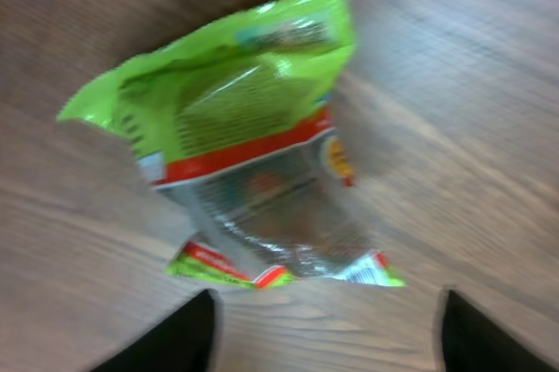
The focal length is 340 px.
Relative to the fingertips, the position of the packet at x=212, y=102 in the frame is higher.
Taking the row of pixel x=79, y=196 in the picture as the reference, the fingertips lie below it.
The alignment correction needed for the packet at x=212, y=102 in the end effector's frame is 45 mm left and 43 mm up.
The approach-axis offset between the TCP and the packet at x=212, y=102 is 67 mm.
